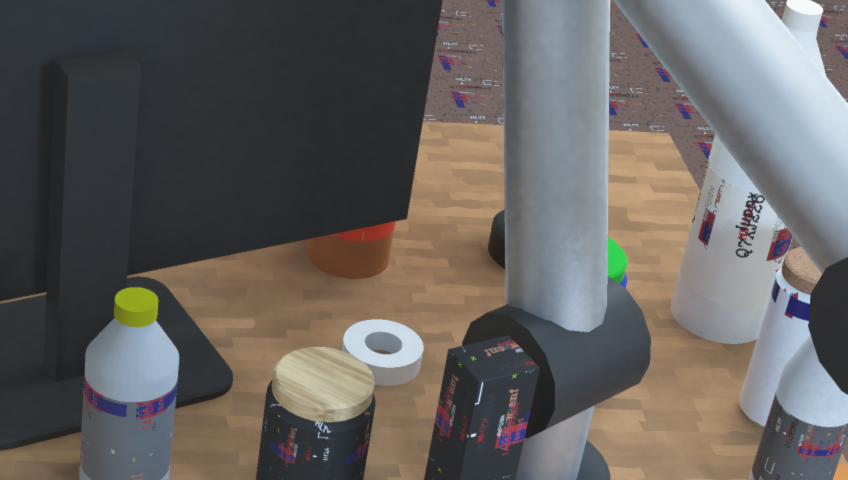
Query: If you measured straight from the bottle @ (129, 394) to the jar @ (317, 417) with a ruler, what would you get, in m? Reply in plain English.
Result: About 0.13 metres, straight-line.
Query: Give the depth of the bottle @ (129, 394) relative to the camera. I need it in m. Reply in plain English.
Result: Close to 1.25 metres.
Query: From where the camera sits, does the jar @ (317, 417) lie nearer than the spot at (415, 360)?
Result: Yes
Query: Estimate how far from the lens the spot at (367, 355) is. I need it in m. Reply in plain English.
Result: 1.47 metres or so.
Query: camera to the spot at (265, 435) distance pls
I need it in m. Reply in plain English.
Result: Somewhere near 1.29 metres.
